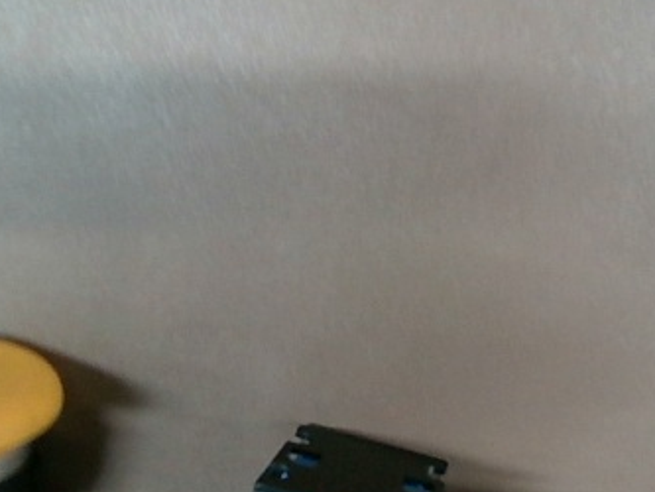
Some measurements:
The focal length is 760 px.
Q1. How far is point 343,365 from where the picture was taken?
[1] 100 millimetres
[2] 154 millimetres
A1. [2]

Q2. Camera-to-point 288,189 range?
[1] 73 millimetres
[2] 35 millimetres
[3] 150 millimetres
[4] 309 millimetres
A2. [3]

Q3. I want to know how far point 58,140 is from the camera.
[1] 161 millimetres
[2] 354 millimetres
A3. [1]

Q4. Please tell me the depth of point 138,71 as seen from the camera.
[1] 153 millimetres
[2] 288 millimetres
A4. [1]

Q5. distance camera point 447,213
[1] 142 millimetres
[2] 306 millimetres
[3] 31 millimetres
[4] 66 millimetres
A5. [1]

